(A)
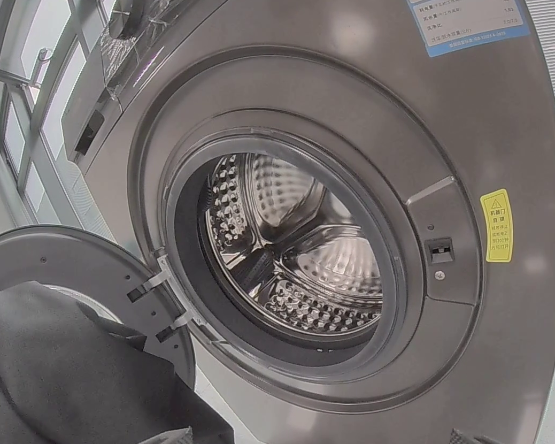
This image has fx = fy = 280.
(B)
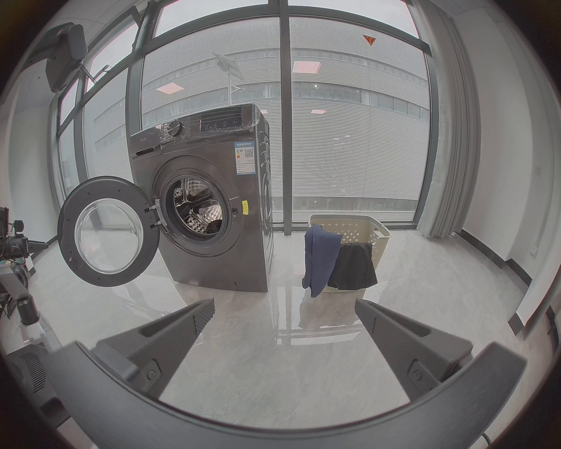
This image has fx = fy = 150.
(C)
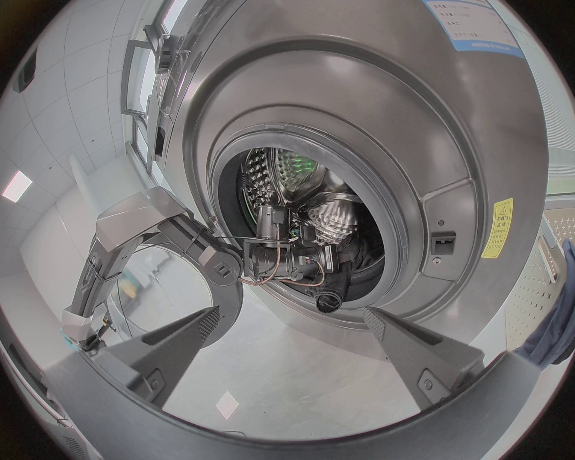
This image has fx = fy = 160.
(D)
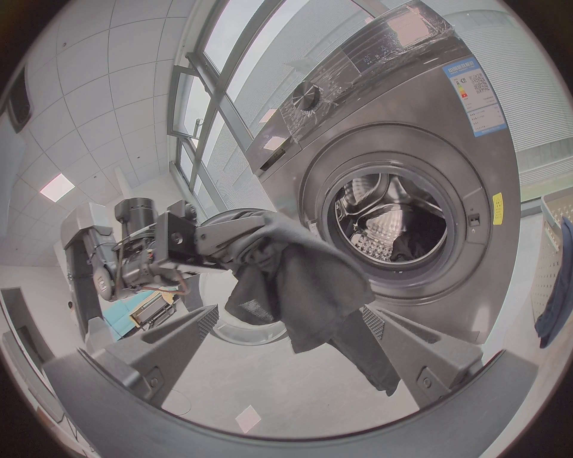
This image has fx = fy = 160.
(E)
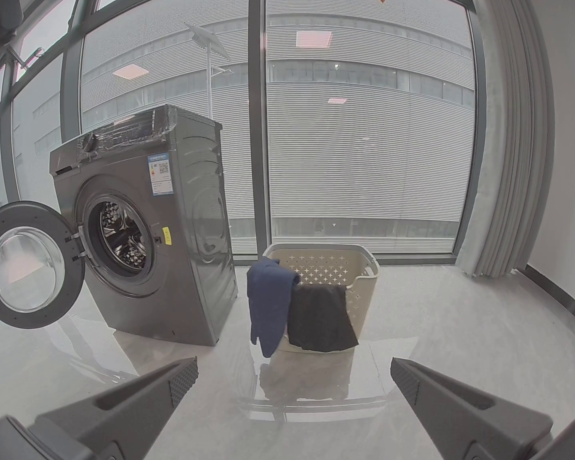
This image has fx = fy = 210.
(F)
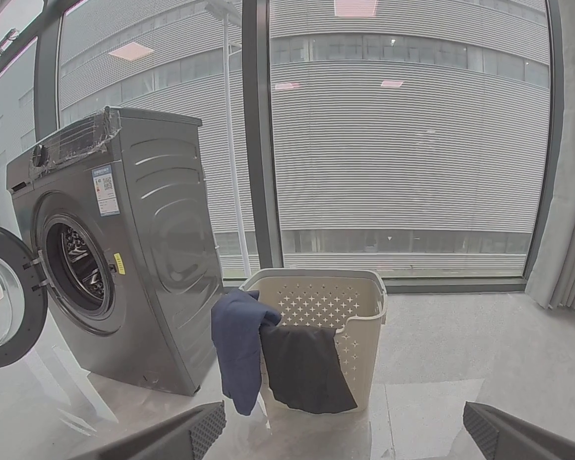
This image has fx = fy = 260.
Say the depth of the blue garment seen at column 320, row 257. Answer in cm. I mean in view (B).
Approximately 56.8 centimetres.

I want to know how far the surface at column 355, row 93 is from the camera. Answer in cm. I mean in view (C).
The depth is 7.5 centimetres.

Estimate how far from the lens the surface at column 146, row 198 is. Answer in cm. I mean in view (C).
I'd estimate 17.5 centimetres.

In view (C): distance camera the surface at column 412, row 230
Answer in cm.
I'd estimate 11.1 centimetres.

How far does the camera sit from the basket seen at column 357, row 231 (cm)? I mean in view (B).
82.2 centimetres.

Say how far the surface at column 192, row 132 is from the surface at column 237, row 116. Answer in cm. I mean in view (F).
About 44.8 centimetres, straight-line.

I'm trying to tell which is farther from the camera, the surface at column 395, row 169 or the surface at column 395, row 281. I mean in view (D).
The surface at column 395, row 281 is further away.

